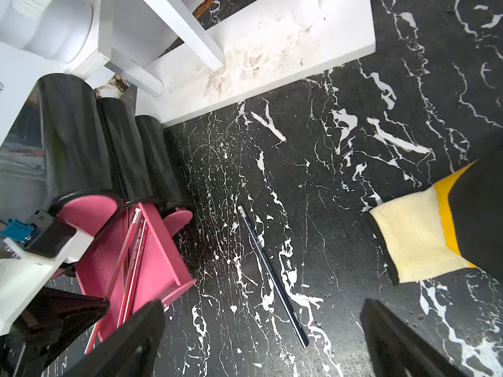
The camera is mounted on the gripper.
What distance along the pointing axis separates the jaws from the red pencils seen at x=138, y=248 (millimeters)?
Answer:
181
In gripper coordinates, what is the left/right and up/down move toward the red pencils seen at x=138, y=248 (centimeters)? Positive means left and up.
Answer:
(18.7, -12.3)
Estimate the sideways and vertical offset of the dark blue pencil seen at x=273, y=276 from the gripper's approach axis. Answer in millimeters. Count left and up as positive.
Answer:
(-12, -135)
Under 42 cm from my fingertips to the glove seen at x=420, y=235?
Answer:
Yes
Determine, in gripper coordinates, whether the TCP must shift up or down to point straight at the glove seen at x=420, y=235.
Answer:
down
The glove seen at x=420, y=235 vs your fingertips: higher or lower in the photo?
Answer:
Higher
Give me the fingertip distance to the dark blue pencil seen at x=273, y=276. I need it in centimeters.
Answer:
19.7
